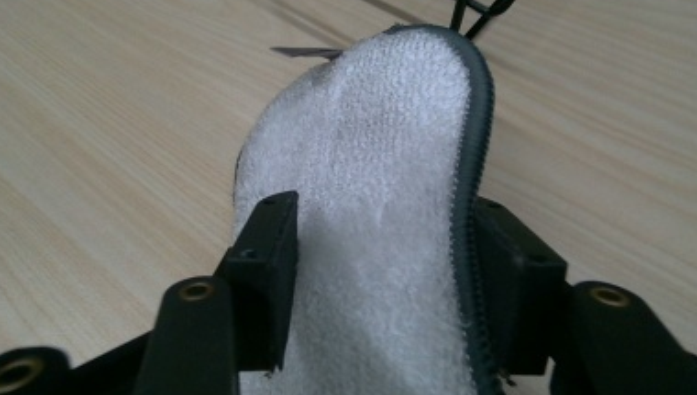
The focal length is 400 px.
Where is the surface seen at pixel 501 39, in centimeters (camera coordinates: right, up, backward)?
(7.2, 7.4, -18.8)

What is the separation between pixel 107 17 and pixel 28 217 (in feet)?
0.375

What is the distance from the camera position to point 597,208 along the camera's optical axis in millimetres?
150

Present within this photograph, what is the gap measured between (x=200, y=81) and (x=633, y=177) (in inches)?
7.31

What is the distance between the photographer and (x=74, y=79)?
0.185 metres

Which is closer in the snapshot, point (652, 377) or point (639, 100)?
point (652, 377)

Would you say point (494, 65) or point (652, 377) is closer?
point (652, 377)

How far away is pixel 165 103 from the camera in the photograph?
177 mm

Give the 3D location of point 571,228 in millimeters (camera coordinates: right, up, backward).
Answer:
(81, -11, -147)

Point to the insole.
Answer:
[371, 184]

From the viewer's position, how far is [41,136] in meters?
0.171

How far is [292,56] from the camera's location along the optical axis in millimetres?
187

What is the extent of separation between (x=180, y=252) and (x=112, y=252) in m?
0.026

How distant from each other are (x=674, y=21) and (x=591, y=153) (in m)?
0.092

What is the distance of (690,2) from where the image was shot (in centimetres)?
19.6

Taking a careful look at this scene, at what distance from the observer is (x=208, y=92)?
0.587 ft

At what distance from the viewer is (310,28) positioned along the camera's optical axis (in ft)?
0.640

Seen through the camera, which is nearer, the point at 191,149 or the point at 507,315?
the point at 507,315
